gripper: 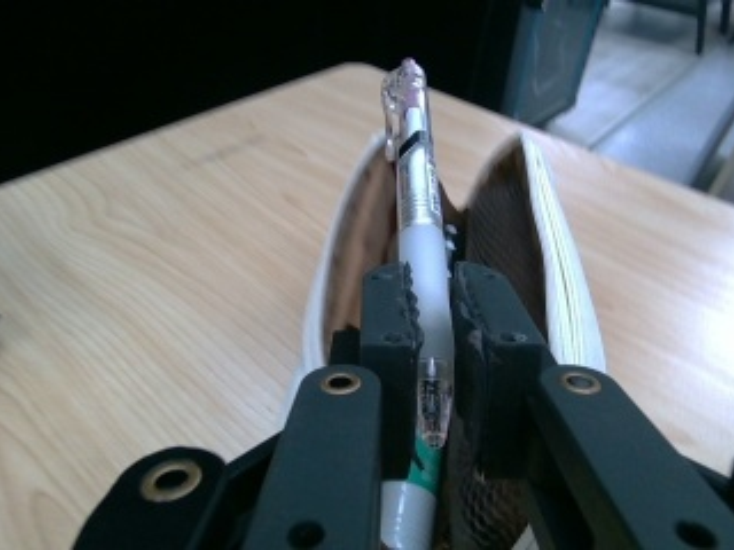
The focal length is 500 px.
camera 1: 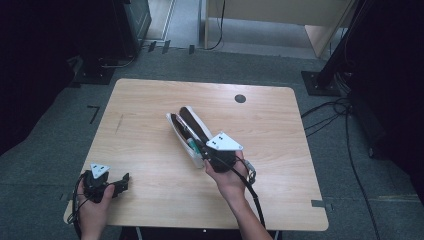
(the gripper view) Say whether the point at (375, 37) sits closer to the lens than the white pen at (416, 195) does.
No.
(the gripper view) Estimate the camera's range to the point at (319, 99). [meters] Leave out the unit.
0.517
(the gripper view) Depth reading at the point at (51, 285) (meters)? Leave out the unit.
0.314
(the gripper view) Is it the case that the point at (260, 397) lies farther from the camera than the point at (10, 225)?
No.
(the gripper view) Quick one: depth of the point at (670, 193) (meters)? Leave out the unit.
0.400
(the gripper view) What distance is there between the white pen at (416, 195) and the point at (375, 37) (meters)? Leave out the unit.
1.367
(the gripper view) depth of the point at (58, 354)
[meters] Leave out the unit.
0.276
